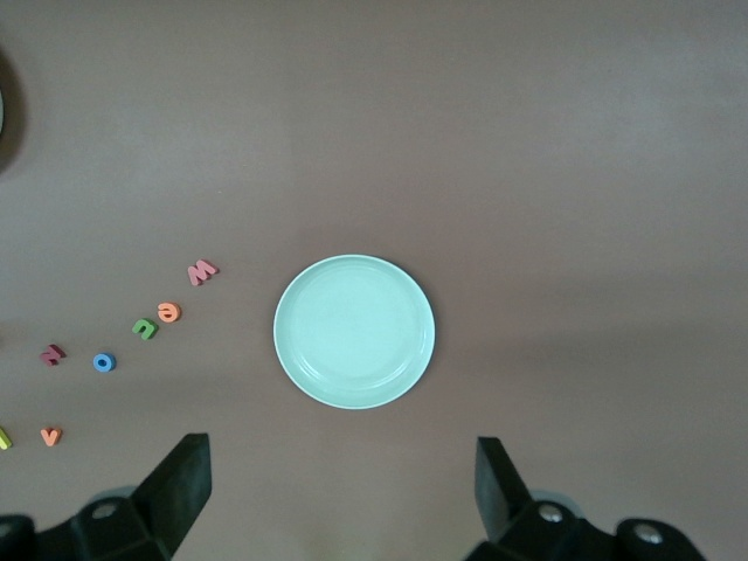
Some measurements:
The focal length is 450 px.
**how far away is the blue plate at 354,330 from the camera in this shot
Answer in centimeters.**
About 57.6 cm.

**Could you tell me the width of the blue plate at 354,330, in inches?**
About 7.8 in.

